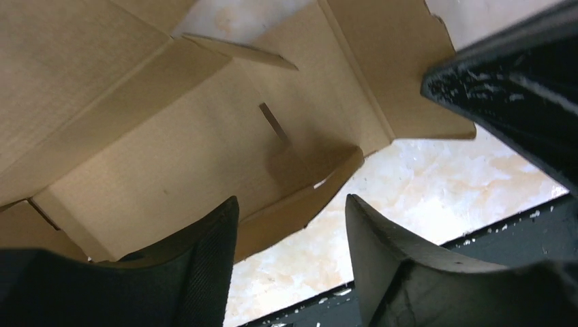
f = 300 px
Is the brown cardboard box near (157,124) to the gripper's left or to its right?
left
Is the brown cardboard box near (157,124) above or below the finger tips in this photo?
above
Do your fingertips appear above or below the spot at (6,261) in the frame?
above
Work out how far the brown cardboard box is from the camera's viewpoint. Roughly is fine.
19 cm
